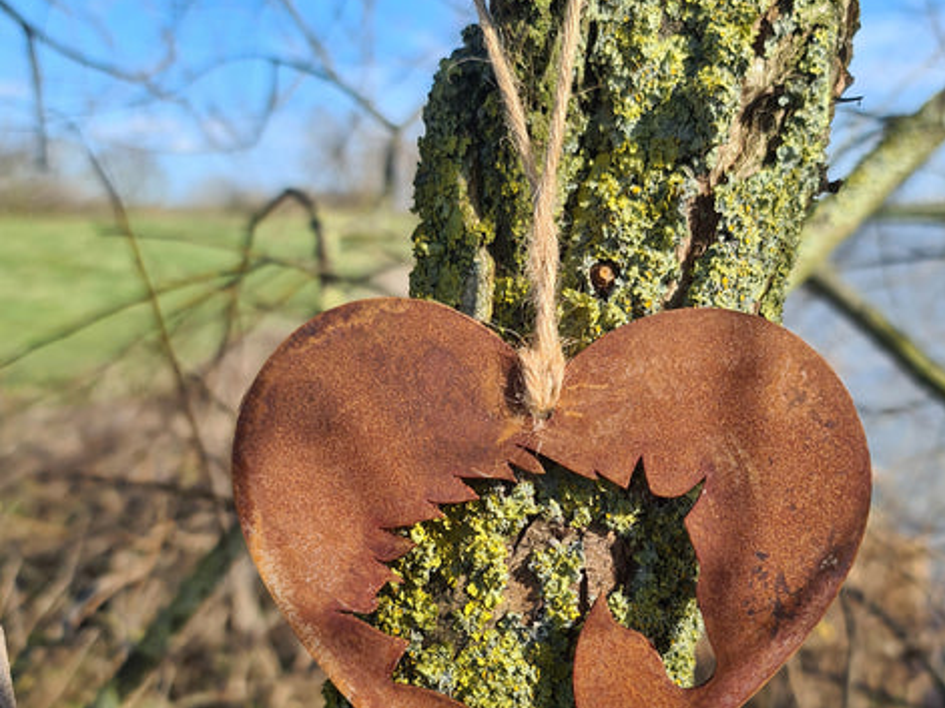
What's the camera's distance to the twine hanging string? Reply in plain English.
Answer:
Along the camera's viewing axis, the twine hanging string is 9.0 inches out.
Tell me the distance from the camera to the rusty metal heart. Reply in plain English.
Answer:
The rusty metal heart lies at roughly 9.3 inches from the camera.
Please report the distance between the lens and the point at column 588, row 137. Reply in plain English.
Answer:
Measured from the camera, the point at column 588, row 137 is 9.5 inches away.
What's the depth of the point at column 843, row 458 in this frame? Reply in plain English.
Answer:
In camera coordinates, the point at column 843, row 458 has a depth of 9.3 inches.
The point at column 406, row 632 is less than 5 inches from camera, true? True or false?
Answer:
False
